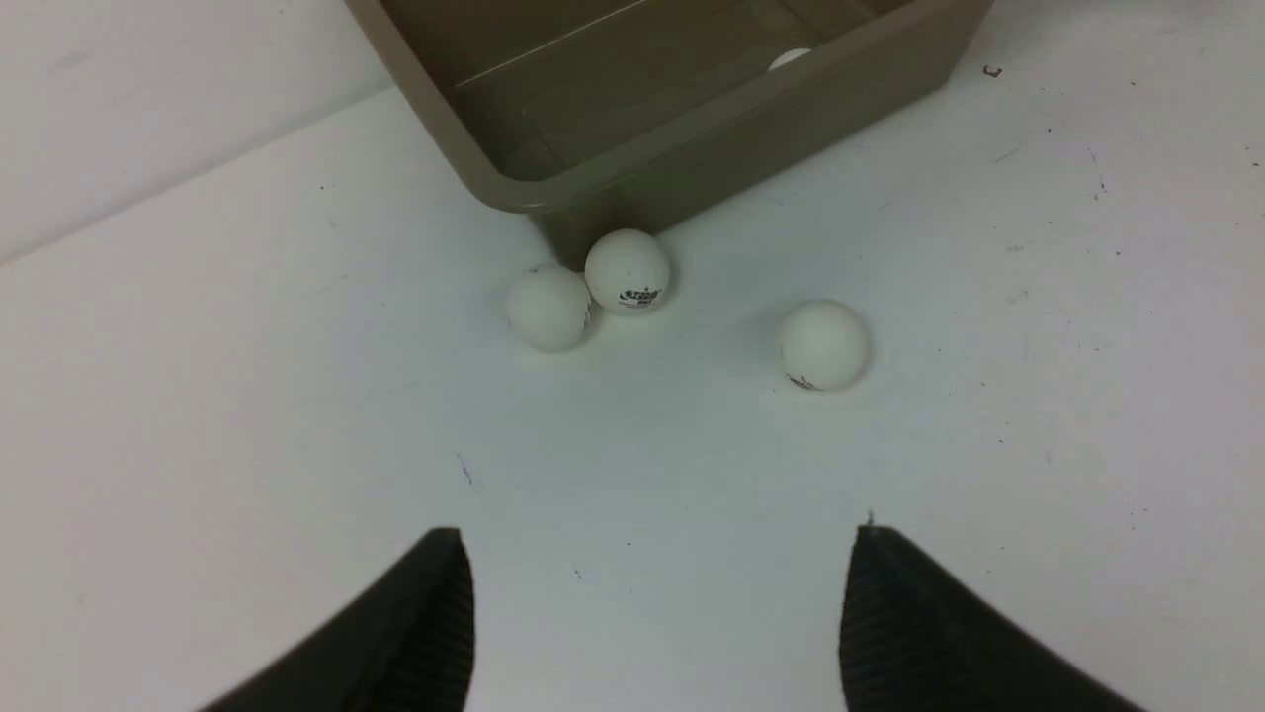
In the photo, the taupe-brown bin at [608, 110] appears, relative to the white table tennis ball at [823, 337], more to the left.
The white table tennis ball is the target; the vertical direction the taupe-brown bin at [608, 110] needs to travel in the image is down.
